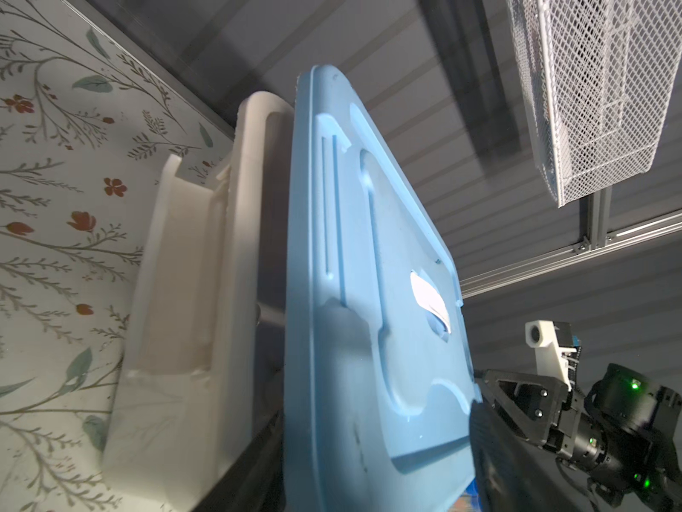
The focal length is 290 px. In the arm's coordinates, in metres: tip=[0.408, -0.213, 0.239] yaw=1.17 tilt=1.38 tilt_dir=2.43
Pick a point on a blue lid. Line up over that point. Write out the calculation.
Blue lid: at (380, 386)
Going straight down, the gripper lands at: (361, 426)
Error right in the image ≈ 0.021 m
Error up in the image ≈ 0.020 m
Image right, in the arm's axes = (cos(yaw), sin(yaw)) = (cos(1.17), sin(1.17)) = (0.390, 0.921)
Image up, in the arm's axes = (-sin(yaw), cos(yaw)) = (-0.921, 0.390)
Move = error right * image right + error up * image up = 0.021 * (0.390, 0.921) + 0.020 * (-0.921, 0.390) = (-0.010, 0.027) m
Target = tip + move = (0.408, -0.213) + (-0.010, 0.027) = (0.398, -0.186) m
Distance to move = sqrt((-0.010)^2 + 0.027^2) = 0.029 m
Lined up before the move (within 0.02 m)? 0.029 >= 0.02, so no
